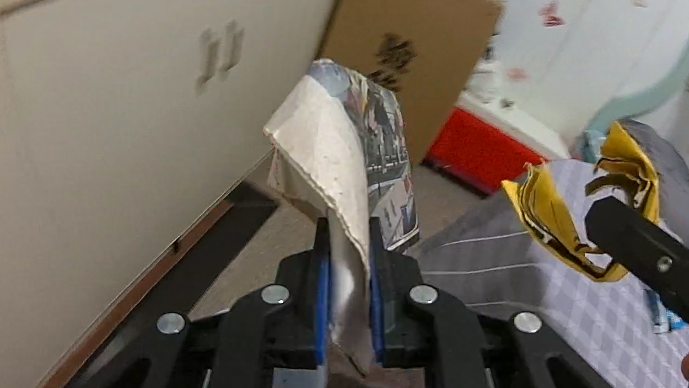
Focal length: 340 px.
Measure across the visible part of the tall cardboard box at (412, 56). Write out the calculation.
Real size ≈ 44.1 cm
Edges: (333, 14), (464, 85)
Apparent size = √((464 − 333)² + (85 − 14)²) = 149 px
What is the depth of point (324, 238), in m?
0.10
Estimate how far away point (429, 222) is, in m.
1.29
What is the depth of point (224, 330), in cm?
6.5
